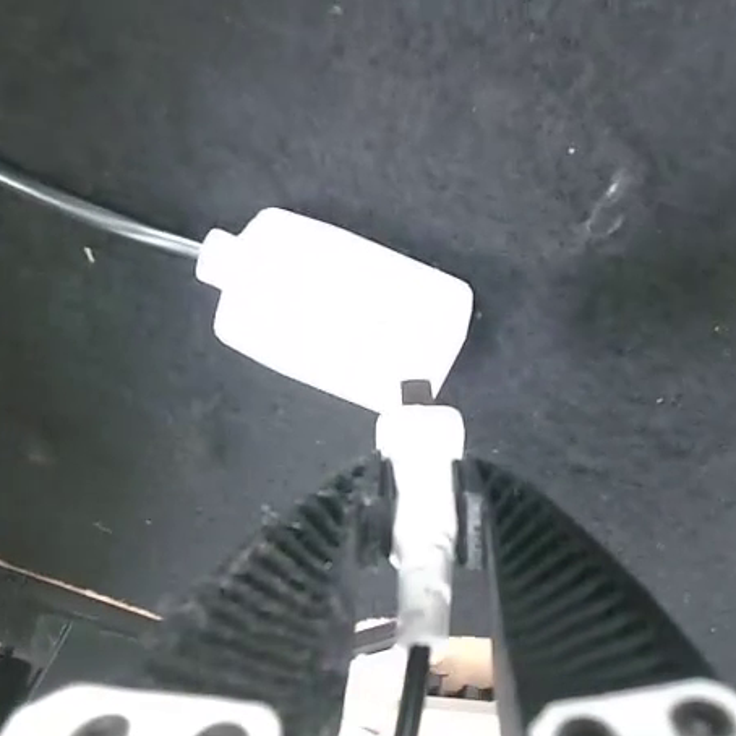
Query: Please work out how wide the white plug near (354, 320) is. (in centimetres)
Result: about 3.2 centimetres
